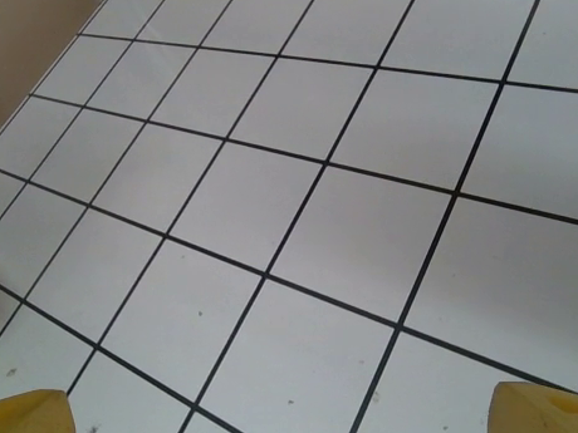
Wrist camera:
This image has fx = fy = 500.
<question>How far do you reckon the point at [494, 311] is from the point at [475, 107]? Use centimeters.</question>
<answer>Approximately 15.6 centimeters.</answer>
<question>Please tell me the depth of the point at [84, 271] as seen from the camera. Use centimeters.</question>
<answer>Approximately 40.9 centimeters.</answer>
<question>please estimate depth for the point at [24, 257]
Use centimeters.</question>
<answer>Approximately 44.0 centimeters.</answer>
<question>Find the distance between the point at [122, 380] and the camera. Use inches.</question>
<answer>Approximately 13.6 inches.</answer>
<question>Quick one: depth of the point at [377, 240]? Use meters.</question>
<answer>Approximately 0.338 meters.</answer>
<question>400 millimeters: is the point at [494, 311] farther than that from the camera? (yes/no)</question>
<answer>No.</answer>
